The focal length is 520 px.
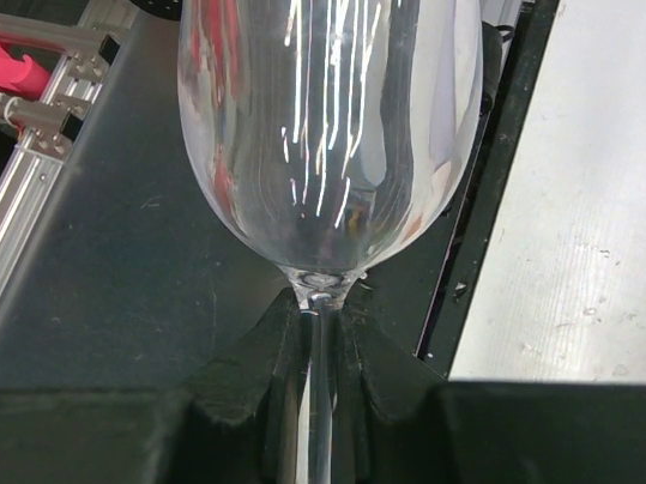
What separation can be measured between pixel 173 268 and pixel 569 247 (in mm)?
430

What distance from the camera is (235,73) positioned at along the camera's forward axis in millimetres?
100

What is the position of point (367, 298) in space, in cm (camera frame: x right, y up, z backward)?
(4.7, -5.9, -54.6)

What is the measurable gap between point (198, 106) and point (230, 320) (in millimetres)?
484

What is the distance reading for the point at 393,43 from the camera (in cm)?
9.5

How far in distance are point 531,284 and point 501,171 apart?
0.126 meters

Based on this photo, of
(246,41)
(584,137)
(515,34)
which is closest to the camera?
(246,41)

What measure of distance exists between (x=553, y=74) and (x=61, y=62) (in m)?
0.646

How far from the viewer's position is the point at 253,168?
10.4 cm

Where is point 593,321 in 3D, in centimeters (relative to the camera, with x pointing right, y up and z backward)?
(26.0, -7.6, -49.4)

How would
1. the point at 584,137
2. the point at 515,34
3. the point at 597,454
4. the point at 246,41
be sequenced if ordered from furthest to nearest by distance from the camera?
the point at 515,34 > the point at 584,137 > the point at 246,41 > the point at 597,454

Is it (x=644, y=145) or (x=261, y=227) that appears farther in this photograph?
(x=644, y=145)

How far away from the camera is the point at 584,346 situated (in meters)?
0.490

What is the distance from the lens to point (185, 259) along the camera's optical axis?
0.603 m

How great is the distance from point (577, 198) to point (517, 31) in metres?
0.216

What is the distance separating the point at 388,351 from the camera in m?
0.099

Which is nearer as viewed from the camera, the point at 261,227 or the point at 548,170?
the point at 261,227

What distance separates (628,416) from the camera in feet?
0.107

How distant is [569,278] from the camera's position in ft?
1.671

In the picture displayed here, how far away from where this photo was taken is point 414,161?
0.104 m

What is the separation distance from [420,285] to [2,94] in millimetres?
622

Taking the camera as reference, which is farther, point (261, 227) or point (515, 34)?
point (515, 34)

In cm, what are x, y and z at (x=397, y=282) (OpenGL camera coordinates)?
(7.8, -4.2, -54.5)
